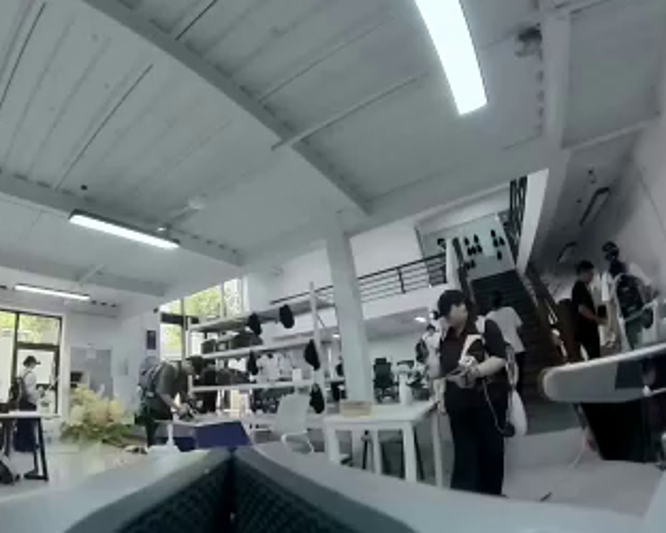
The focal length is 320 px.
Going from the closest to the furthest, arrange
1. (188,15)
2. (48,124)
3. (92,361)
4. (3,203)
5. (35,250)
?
(188,15) → (48,124) → (3,203) → (35,250) → (92,361)

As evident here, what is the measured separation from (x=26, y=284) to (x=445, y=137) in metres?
5.617

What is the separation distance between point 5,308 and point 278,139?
4.838m

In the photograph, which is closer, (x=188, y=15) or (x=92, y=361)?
(x=188, y=15)

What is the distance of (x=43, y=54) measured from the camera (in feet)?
4.006

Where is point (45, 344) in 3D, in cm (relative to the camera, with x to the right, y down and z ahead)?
(-415.4, 114.0, 339.9)

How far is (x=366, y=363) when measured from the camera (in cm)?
339.7

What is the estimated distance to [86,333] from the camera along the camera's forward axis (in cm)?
371.1

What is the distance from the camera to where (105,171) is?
2.318 meters

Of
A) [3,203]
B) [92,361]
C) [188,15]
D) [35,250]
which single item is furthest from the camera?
[92,361]

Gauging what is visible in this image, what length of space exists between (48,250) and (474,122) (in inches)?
201.24

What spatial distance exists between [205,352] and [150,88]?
10.796 feet

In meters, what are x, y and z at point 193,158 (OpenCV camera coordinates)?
(-1.151, -0.958, 2.519)

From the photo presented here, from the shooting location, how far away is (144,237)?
9.200ft

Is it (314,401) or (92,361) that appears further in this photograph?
(92,361)

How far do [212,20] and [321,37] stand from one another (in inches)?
25.84

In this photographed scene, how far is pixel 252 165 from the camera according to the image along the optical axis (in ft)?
9.244

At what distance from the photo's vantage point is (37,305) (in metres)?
3.517

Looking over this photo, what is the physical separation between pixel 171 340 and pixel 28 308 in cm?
240.9

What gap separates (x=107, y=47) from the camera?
139.2 cm

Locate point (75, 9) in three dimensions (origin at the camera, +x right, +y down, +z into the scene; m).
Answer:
(-1.103, -1.301, 0.989)

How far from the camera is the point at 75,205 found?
2432mm

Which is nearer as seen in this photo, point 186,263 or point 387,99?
point 387,99
